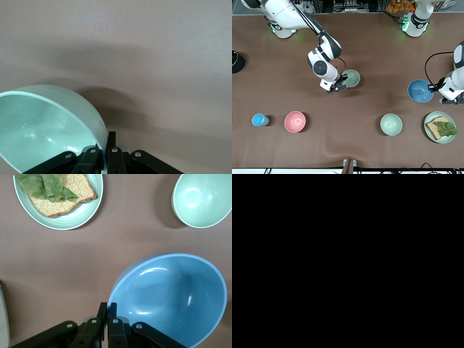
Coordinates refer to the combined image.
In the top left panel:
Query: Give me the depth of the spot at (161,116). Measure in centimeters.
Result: 17.8
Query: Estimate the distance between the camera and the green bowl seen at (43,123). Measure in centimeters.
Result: 17.5
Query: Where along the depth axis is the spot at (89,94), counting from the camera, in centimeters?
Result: 19.5
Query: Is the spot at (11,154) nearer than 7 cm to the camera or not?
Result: No.
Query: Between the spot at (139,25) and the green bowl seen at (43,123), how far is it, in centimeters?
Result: 16.4
